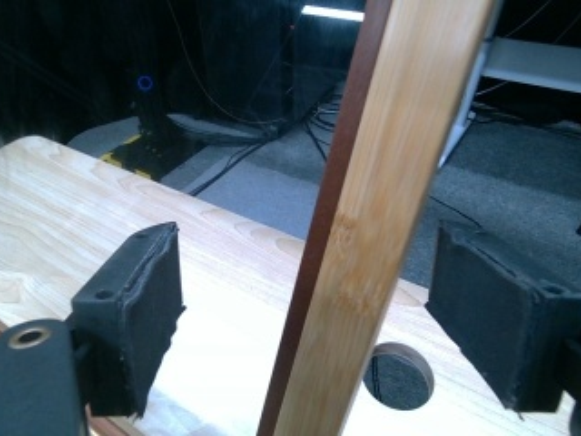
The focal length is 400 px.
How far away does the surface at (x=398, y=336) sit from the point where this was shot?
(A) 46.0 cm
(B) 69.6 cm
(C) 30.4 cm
(C) 30.4 cm
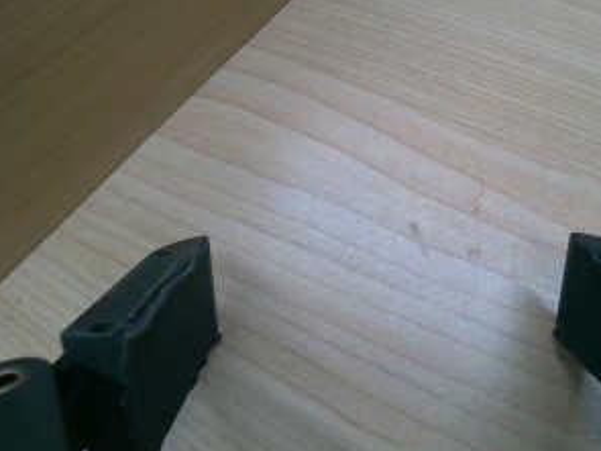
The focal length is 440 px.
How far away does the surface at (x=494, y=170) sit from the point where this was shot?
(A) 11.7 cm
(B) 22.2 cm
(A) 11.7 cm
